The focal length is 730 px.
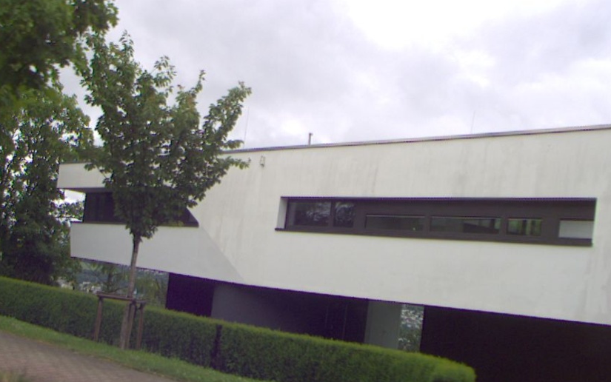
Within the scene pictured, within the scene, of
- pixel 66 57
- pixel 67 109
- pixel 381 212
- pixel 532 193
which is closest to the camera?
pixel 66 57

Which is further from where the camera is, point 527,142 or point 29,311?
point 29,311

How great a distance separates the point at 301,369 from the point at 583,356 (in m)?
10.1

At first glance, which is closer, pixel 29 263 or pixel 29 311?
pixel 29 311

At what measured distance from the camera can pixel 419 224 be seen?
23.6m

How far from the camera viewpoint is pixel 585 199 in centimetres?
1826

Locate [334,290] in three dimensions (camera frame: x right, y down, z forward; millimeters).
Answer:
(844, 2915, 22298)

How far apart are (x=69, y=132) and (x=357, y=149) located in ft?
79.4

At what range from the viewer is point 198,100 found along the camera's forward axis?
609 inches

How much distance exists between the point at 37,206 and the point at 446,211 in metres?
26.4

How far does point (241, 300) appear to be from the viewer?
2549 cm

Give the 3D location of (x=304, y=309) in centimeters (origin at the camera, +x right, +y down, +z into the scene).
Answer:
(-8, 397, 2552)

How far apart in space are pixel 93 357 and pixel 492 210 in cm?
1212

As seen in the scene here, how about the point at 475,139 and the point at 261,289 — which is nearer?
the point at 475,139

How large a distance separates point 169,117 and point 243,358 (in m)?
6.58

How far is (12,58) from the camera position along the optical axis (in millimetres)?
6536

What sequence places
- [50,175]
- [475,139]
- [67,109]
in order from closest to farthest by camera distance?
[475,139], [67,109], [50,175]

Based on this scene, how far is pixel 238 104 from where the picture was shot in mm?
14695

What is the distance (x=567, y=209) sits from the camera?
61.2 feet

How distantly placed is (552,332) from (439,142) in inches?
277

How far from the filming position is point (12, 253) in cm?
3837

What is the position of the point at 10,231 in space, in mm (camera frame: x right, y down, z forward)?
(-16003, 2047, 37913)

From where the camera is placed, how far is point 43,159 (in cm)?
3936
